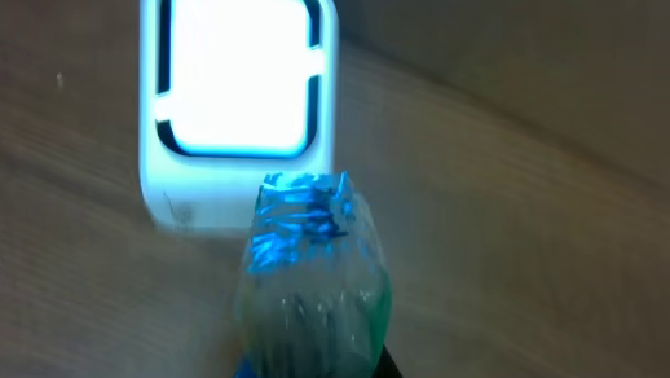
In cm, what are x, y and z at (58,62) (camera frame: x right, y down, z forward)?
(-16.8, -7.7, 25.2)

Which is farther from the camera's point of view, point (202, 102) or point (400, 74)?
point (400, 74)

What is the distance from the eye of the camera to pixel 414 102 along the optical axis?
0.287m

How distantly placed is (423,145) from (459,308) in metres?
0.107

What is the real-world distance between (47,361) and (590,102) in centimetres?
35.9

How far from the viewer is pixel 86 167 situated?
0.786 ft

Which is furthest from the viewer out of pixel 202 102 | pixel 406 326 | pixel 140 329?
pixel 406 326

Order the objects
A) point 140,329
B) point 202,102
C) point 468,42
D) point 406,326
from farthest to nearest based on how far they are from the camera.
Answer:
point 468,42
point 406,326
point 140,329
point 202,102

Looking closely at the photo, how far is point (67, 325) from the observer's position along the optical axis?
0.218 meters

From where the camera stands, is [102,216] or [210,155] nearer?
[210,155]

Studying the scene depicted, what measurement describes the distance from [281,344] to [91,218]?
0.212 meters

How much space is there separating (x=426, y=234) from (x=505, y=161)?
0.080 meters

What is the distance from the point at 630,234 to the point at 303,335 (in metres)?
0.311

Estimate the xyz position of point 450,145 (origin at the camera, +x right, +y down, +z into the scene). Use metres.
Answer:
(0.078, -0.029, 0.285)

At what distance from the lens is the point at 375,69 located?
0.287m

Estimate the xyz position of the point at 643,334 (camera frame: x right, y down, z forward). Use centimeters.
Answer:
(20.4, 9.6, 27.5)

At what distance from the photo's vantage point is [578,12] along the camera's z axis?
10.12 inches

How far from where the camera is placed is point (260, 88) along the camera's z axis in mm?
187

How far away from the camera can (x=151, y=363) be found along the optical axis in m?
0.221

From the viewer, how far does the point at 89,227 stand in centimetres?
23.2

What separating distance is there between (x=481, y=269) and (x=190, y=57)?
20.8cm

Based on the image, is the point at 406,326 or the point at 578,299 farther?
the point at 578,299

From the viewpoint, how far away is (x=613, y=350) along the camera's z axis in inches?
10.60
